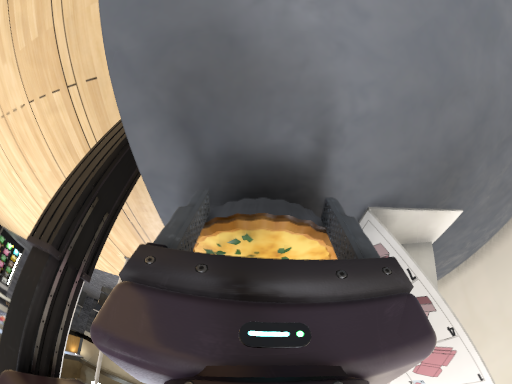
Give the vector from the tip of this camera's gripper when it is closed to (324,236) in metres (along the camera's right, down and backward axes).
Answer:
(0.043, 0.023, 0.016)

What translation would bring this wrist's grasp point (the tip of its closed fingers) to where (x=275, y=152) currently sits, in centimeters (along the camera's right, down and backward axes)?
(0.7, -4.2, -0.3)

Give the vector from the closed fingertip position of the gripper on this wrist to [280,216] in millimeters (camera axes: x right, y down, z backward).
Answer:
(8, 7, 22)

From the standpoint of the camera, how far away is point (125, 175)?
54.4 cm

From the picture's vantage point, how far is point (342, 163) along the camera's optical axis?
16.9 centimetres

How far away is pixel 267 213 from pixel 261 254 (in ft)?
0.168

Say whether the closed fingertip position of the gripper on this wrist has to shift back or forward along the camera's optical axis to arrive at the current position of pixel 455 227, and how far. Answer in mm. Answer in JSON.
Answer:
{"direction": "forward", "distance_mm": 75}

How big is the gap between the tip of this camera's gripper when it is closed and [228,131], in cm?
6.5

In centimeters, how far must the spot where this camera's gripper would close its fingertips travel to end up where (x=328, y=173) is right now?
6.4

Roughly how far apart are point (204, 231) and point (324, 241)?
91mm

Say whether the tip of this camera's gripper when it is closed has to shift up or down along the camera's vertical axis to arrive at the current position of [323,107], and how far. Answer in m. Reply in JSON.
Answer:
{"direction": "up", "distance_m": 0.070}

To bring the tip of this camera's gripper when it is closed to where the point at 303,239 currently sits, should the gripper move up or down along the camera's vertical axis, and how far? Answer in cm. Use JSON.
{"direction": "down", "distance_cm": 2.6}

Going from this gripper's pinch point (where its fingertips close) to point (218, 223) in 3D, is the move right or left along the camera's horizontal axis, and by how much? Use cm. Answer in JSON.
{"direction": "left", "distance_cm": 3.5}

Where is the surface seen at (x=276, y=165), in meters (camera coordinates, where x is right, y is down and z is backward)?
(0.017, -0.023, -0.176)

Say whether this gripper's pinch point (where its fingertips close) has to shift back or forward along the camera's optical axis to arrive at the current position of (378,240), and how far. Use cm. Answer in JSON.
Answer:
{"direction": "forward", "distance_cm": 3.6}

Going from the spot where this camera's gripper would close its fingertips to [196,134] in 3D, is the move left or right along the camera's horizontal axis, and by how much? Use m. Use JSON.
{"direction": "left", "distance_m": 0.056}

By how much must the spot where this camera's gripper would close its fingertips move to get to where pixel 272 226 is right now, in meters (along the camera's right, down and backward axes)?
(0.003, 0.013, 0.024)

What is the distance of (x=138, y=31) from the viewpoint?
0.095m

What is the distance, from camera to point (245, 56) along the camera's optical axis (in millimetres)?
112

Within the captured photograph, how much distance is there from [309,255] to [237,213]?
0.079m
